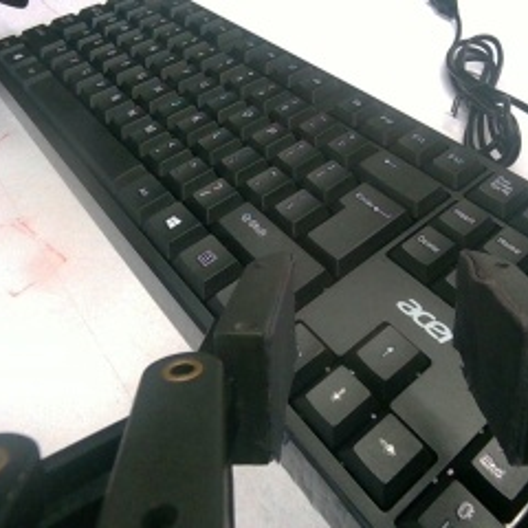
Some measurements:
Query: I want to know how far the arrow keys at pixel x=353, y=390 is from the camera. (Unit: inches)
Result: roughly 5.1 inches
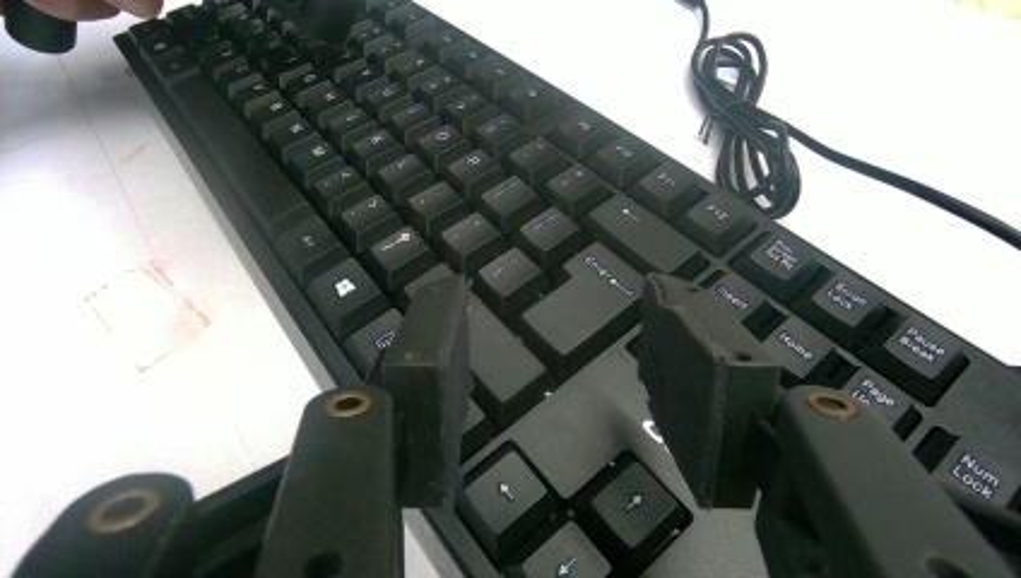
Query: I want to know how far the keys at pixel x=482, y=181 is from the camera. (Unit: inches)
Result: roughly 6.7 inches
